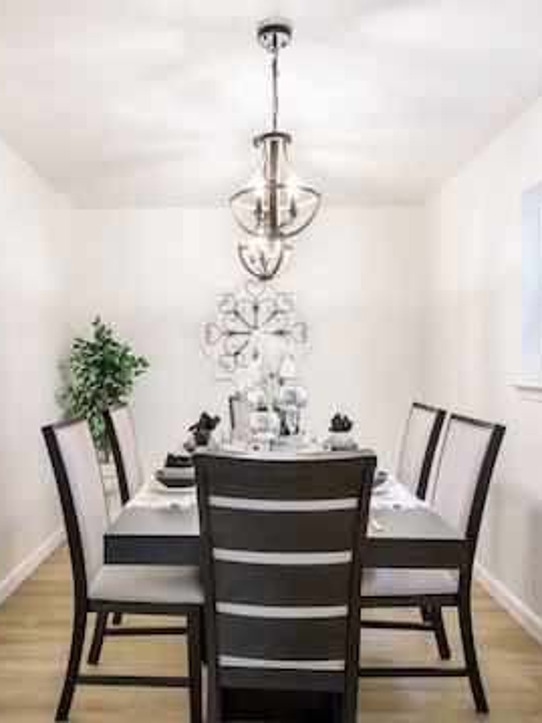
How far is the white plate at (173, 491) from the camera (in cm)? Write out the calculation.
Edge pixels: (150, 488), (195, 493)
Actual size ≈ 17.7 cm
Size in the image = sqrt((195 - 150)^2 + (493 - 488)^2) = 45 px
Focal length ≈ 700 px
Depth = focal length * actual size / size in the image = 700 * 17.7 / 45 = 275.3 cm
